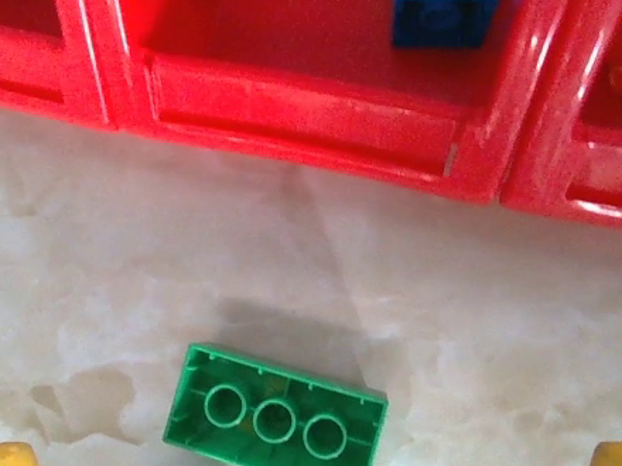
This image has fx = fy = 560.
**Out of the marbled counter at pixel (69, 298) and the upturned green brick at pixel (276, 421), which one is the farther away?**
marbled counter

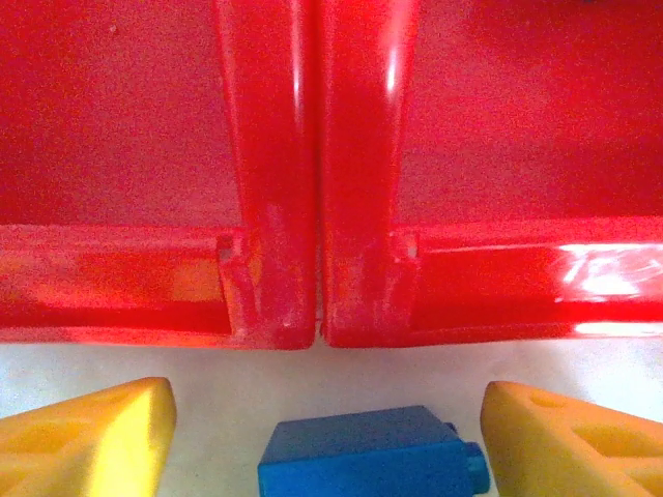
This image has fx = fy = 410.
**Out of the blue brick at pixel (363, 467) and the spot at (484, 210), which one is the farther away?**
spot at (484, 210)

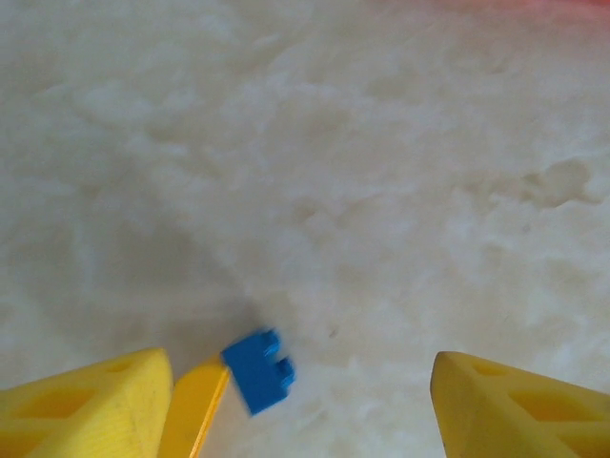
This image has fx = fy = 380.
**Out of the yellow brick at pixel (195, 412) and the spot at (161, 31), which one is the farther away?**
spot at (161, 31)

